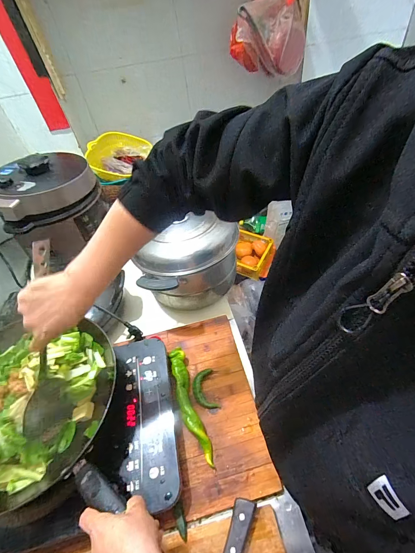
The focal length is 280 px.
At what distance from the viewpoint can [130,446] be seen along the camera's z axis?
0.500 m

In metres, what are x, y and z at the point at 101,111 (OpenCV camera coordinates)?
(-0.513, -0.801, 1.375)

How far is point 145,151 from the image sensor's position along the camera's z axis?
1.163 m

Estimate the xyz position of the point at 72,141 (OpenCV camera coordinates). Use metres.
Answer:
(-0.576, -0.580, 1.220)

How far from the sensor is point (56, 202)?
0.754m

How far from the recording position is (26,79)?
104.4 cm

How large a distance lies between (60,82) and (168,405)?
4.163ft

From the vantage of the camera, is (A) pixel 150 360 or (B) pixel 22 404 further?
(A) pixel 150 360

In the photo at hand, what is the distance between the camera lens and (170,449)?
0.497 m

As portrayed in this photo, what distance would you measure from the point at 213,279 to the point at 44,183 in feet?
1.653

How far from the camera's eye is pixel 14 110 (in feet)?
3.566

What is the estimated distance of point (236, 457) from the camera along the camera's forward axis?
0.513 metres

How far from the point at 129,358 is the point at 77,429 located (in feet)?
0.494

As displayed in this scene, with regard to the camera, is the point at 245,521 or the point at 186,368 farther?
the point at 186,368

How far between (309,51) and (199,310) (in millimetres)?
1086

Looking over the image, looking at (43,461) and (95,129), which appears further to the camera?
(95,129)

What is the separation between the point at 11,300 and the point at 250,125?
2.591ft

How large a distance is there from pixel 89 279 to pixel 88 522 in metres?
0.285

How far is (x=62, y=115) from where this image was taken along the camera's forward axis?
120.8 cm

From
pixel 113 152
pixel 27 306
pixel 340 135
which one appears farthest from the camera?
pixel 113 152

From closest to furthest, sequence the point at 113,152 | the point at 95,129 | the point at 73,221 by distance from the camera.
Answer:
the point at 73,221, the point at 113,152, the point at 95,129

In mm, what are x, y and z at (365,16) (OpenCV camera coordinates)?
(593, -975, 1018)

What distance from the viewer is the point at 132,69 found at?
4.090 feet
